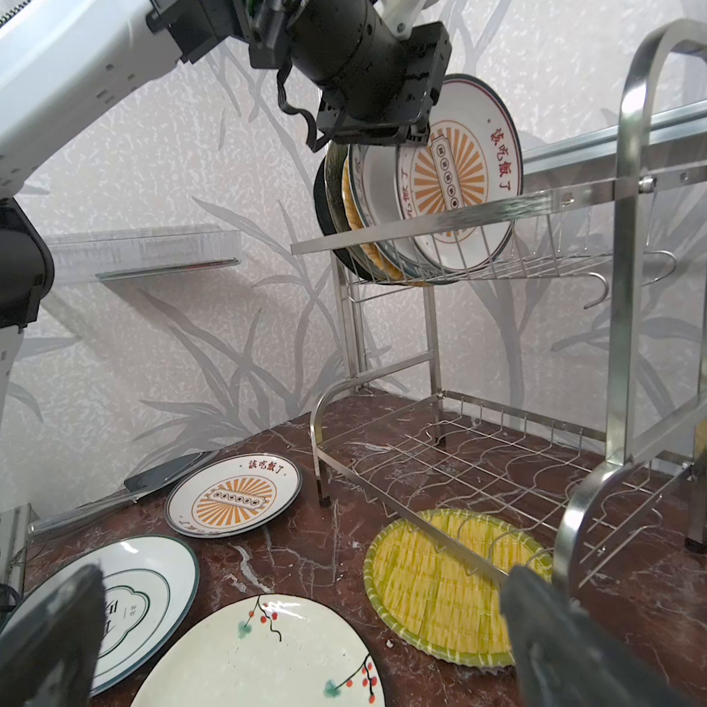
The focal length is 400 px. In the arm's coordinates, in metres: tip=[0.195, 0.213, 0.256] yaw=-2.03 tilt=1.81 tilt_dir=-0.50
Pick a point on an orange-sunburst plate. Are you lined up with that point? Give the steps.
Orange-sunburst plate: pixel (459, 178)
Spot straight below the gripper: below the picture
Offset right in the picture: about 0.195 m
Offset up in the picture: about 0.363 m
Picture right, in the arm's axes = (cos(yaw), sin(yaw)) = (cos(-2.03), sin(-2.03)) = (-0.443, -0.896)
Picture up, in the arm's axes = (-sin(yaw), cos(yaw)) = (0.896, -0.443)
Move = offset right * picture right + offset up * picture up = 0.195 * (-0.443, -0.896) + 0.363 * (0.896, -0.443) = (0.239, -0.336) m
New position = tip + move = (0.195, 0.213) + (0.239, -0.336) = (0.434, -0.123) m
Length of the move = sqrt(0.239^2 + (-0.336)^2) = 0.412 m
Lined up (within 0.02 m)? 0.412 >= 0.02, so no
